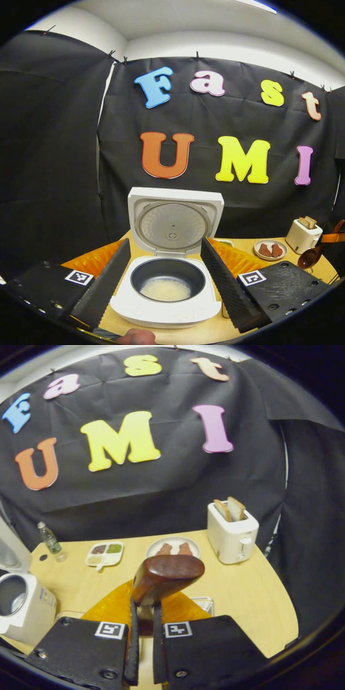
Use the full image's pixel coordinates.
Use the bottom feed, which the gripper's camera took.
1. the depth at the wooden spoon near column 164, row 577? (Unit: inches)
The depth of the wooden spoon near column 164, row 577 is 2.6 inches.
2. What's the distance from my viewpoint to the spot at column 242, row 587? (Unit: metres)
The distance from the camera to the spot at column 242, row 587 is 0.396 metres.
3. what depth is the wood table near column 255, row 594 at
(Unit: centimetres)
The wood table near column 255, row 594 has a depth from the camera of 35.9 centimetres.
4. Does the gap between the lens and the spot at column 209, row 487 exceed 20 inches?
yes
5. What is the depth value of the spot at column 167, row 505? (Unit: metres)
Looking through the camera, the spot at column 167, row 505 is about 0.805 metres away.
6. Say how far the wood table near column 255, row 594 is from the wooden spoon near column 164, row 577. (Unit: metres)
A straight line from the wood table near column 255, row 594 to the wooden spoon near column 164, row 577 would be 0.453 metres long.
